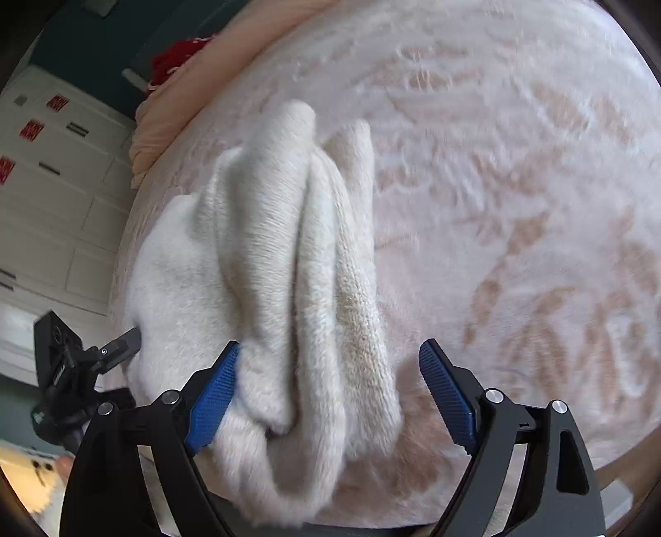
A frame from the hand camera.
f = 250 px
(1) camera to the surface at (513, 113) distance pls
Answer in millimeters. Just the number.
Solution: 102
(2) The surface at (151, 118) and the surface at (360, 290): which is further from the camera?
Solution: surface at (151, 118)
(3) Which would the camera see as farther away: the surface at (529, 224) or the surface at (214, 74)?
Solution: surface at (214, 74)
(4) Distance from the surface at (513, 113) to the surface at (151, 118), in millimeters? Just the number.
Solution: 1169
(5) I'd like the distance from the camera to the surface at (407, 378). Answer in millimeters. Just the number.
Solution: 100
